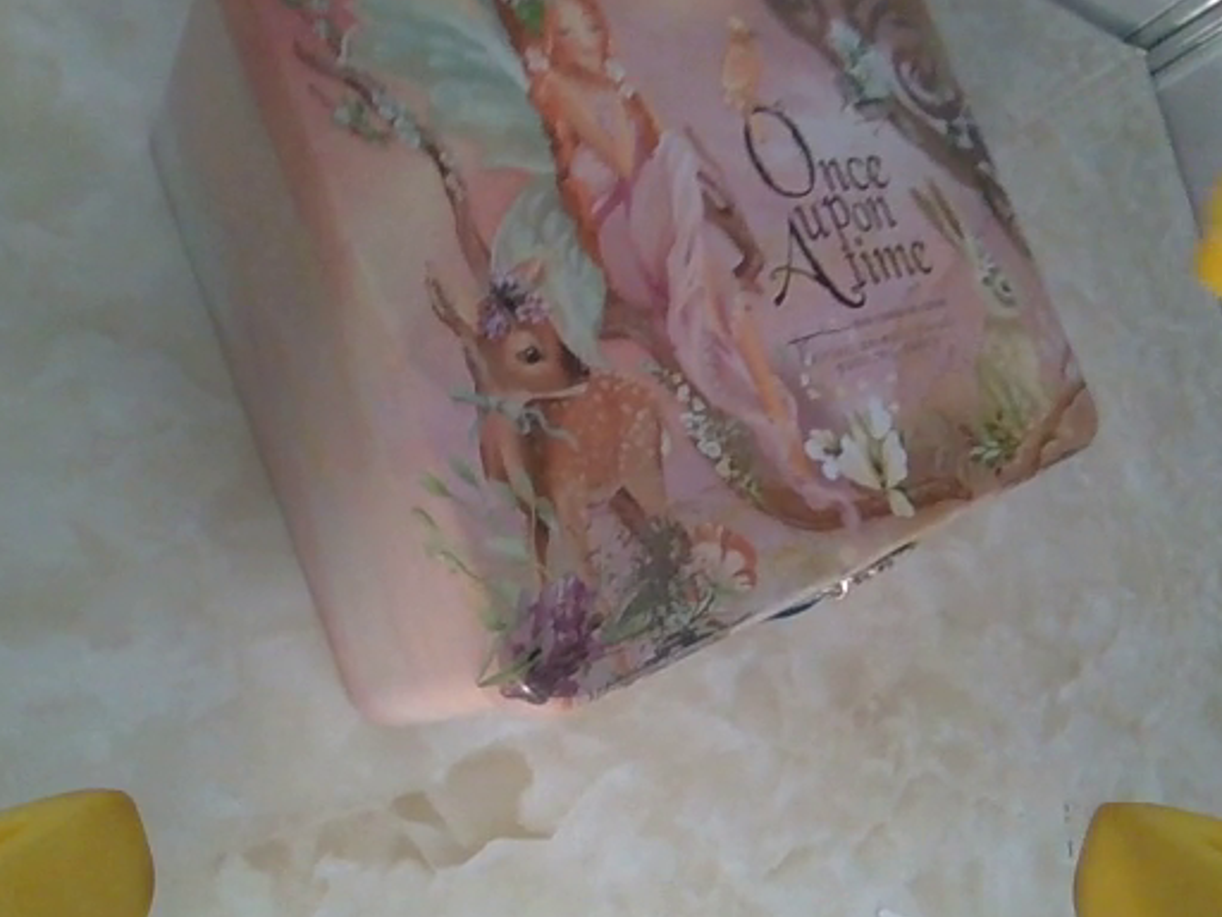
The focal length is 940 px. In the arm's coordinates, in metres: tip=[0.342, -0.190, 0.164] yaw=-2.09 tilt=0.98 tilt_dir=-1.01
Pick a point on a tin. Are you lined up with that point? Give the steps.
Tin: at (621, 306)
Going straight down, the gripper lands at: (219, 849)
Offset right in the picture: about 0.046 m
Offset up in the picture: about 0.111 m
Picture right, in the arm's axes = (cos(yaw), sin(yaw)) = (cos(-2.09), sin(-2.09)) = (-0.496, -0.868)
Picture up, in the arm's axes = (-sin(yaw), cos(yaw)) = (0.868, -0.496)
Move = offset right * picture right + offset up * picture up = 0.046 * (-0.496, -0.868) + 0.111 * (0.868, -0.496) = (0.074, -0.095) m
Goal = tip + move = (0.342, -0.190) + (0.074, -0.095) = (0.416, -0.285) m
Length of the move = sqrt(0.074^2 + (-0.095)^2) = 0.120 m
Lined up (within 0.02 m)? 0.120 >= 0.02, so no
